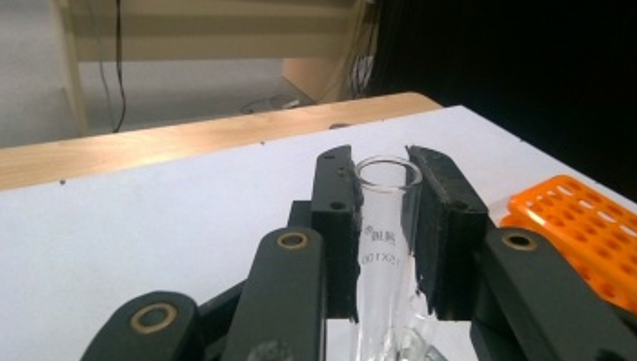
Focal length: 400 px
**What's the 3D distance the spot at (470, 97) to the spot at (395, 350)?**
56.0 inches

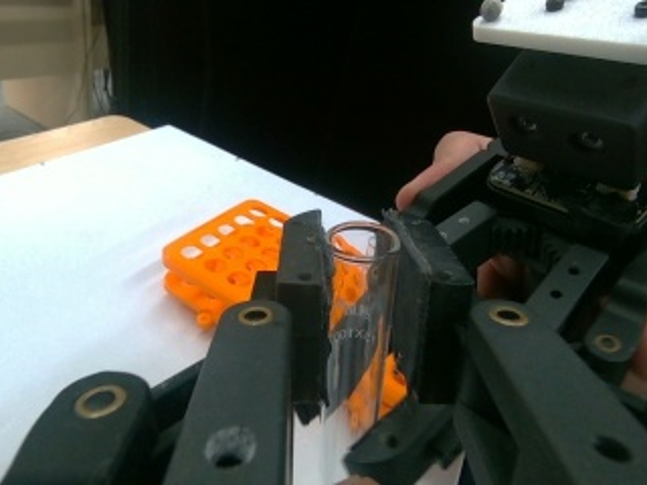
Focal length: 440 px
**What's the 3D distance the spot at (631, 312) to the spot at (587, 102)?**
2.2 inches

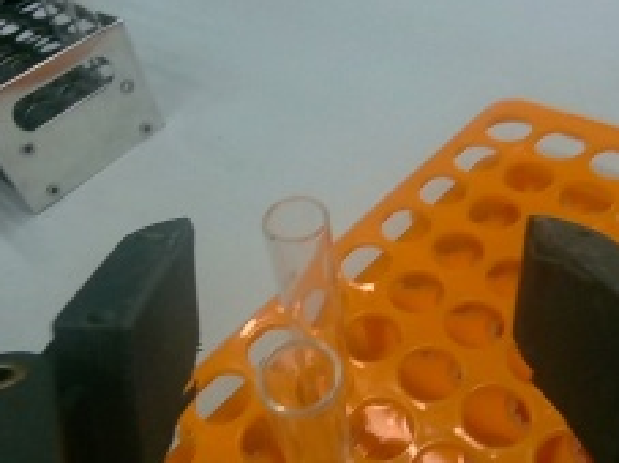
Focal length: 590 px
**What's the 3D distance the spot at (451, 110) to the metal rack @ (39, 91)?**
9.1 inches

